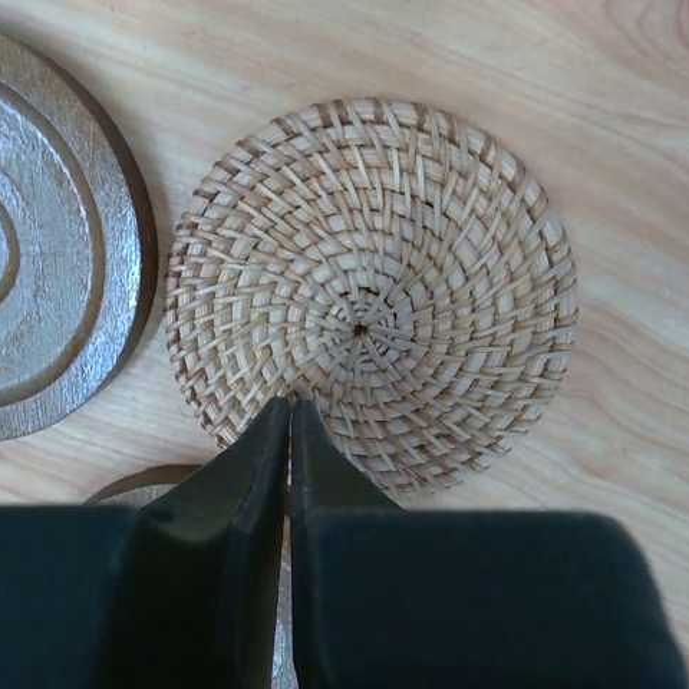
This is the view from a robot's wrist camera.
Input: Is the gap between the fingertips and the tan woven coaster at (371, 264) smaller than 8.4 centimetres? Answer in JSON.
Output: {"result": true}
